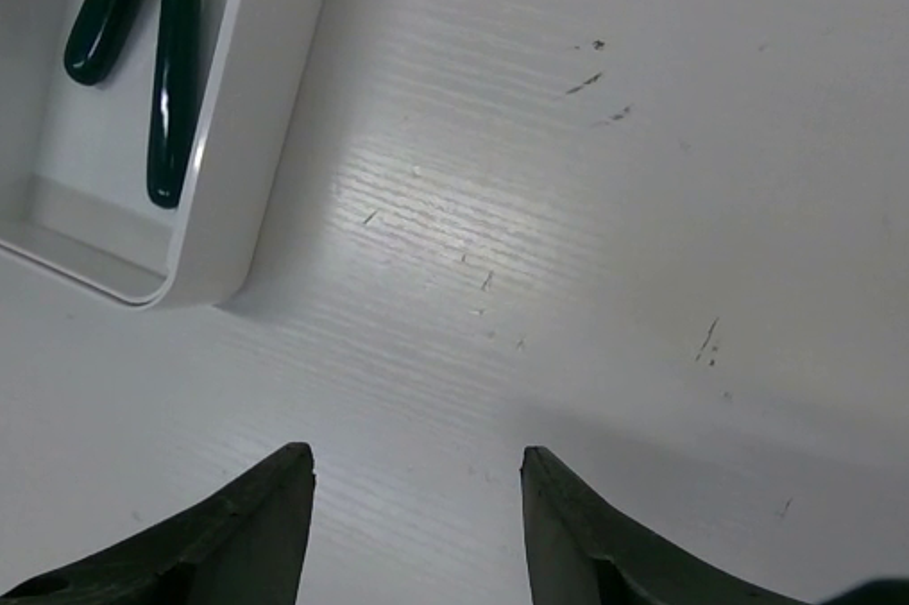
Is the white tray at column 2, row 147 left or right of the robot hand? left
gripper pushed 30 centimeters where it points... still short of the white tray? No.
